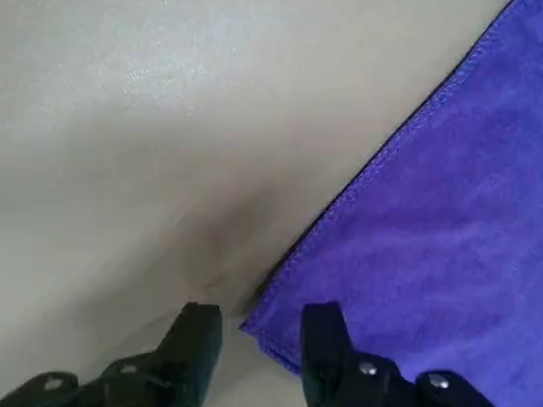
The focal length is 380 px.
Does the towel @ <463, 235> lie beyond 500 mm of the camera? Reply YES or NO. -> NO
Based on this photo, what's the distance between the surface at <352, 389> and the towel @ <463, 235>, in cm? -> 13.8 cm
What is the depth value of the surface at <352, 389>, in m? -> 0.088 m
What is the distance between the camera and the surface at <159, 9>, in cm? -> 14.8 cm
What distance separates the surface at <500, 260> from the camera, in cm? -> 20.4 cm
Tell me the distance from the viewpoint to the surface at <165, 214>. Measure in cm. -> 16.4 cm
